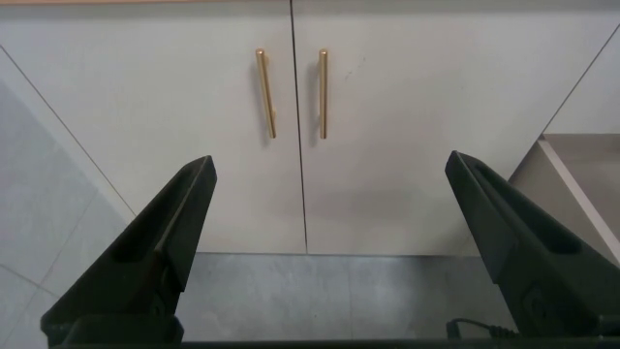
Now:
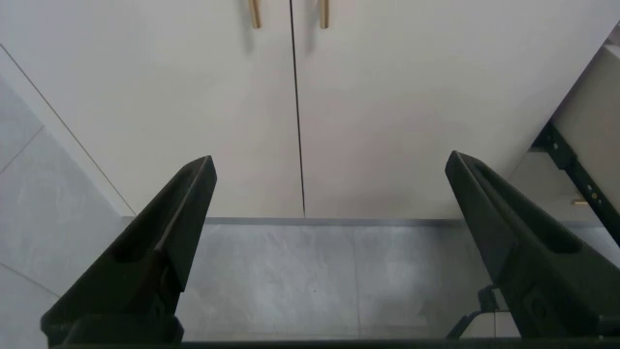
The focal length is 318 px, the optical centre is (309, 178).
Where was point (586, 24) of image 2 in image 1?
[520, 137]
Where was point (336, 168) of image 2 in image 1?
[334, 223]
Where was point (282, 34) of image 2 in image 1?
[292, 141]
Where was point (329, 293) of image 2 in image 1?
[328, 316]
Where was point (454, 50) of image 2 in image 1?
[423, 151]
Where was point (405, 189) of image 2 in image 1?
[390, 237]
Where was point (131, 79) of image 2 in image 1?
[173, 166]
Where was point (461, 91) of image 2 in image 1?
[431, 175]
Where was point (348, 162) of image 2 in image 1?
[343, 219]
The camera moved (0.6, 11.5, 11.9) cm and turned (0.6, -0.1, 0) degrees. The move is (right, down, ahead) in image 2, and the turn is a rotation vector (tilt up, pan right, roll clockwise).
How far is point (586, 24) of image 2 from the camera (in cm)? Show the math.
Same point in image 1: (520, 137)
Lens distortion: small
Without the rotation = (520, 137) rotated by (-0.6, 0.1, 0) degrees = (521, 140)
Disparity in y = 140 - 24 = 116 px
Pixels from centre = 140 - 178 = -38 px
Depth = (focal length * move down - pixels from centre * move ahead) / disparity = (318 * 11.5 - (-38) * 11.9) / 116 = (3657 - (-452.2)) / 116 = 4109.2 / 116 = 35.4 cm
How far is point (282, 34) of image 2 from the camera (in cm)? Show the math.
Same point in image 1: (292, 141)
Lens distortion: small
Without the rotation = (292, 141) rotated by (-0.6, 0.1, 0) degrees = (293, 144)
Disparity in y = 144 - 34 = 110 px
Pixels from centre = 144 - 178 = -34 px
Depth = (focal length * move down - pixels from centre * move ahead) / disparity = (318 * 11.5 - (-34) * 11.9) / 110 = (3657 - (-404.6)) / 110 = 4061.6 / 110 = 36.9 cm
